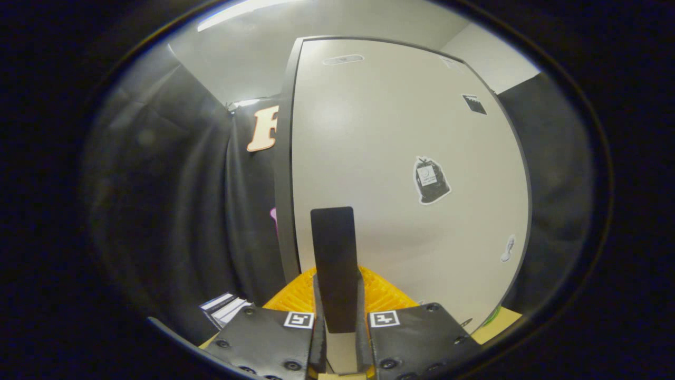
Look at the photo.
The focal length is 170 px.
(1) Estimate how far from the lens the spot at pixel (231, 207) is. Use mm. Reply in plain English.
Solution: I'd say 672 millimeters.
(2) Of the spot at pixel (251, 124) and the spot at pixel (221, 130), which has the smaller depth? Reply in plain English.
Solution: The spot at pixel (221, 130) is closer.
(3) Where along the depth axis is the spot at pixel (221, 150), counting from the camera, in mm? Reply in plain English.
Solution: 697 millimeters, roughly.
